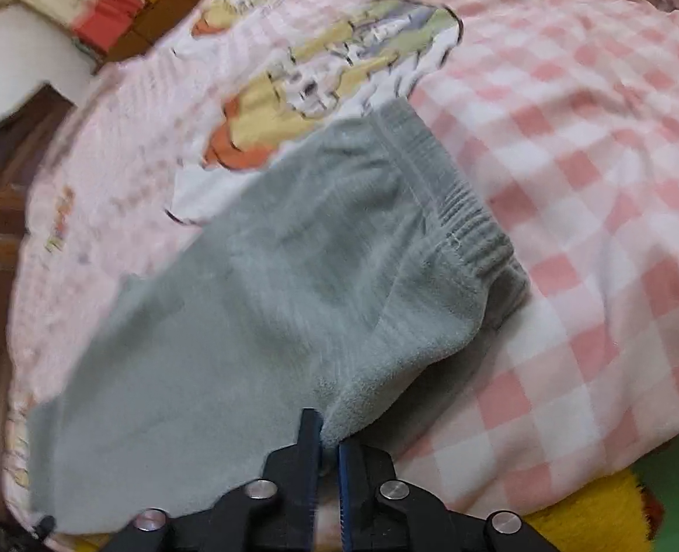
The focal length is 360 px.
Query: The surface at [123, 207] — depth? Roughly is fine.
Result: Looks like 46cm.
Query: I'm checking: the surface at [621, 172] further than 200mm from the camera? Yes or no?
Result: no
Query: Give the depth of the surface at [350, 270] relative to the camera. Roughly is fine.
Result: Estimated at 15cm.
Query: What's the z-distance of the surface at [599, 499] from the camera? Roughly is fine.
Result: Estimated at 8cm.
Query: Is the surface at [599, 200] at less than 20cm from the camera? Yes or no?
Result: yes
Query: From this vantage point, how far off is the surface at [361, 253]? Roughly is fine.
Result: 14cm, roughly.
